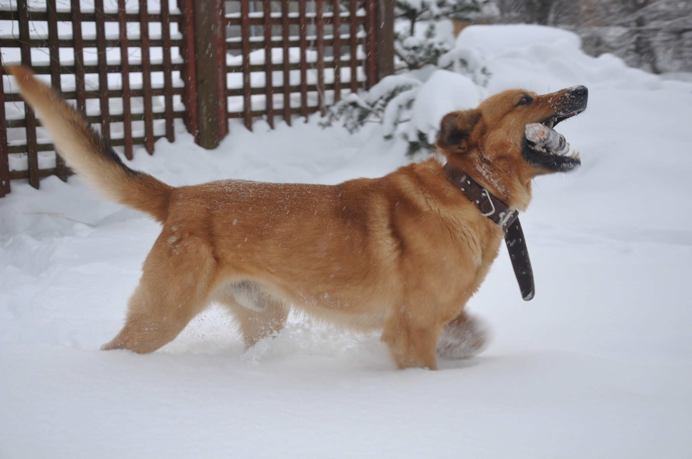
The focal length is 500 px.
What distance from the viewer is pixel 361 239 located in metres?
2.54

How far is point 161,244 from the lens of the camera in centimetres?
247

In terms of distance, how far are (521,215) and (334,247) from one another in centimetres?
338

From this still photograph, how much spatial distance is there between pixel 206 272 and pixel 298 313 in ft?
1.83

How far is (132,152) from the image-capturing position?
6207 mm

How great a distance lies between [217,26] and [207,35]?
0.18m

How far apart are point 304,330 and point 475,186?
4.68 feet

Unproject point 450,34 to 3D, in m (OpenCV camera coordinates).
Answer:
(1.69, -3.14, 8.12)

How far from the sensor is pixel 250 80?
7.33 meters

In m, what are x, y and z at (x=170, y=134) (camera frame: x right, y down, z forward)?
(-2.29, -1.23, 6.54)

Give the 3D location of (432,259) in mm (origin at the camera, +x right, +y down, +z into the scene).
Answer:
(416, 144, 2426)

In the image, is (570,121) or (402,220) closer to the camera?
(402,220)

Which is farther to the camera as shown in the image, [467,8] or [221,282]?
[467,8]

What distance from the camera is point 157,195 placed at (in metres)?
2.68

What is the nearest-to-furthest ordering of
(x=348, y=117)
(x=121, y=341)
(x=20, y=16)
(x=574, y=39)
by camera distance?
(x=121, y=341) < (x=20, y=16) < (x=348, y=117) < (x=574, y=39)

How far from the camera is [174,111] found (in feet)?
21.8

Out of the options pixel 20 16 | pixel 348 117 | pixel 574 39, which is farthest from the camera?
pixel 574 39

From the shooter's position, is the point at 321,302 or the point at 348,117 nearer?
the point at 321,302

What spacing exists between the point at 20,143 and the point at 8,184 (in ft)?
1.62

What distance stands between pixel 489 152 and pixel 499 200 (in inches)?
9.8

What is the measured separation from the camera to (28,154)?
220 inches

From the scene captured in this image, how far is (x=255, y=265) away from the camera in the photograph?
251 centimetres

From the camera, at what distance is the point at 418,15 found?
7.80 meters
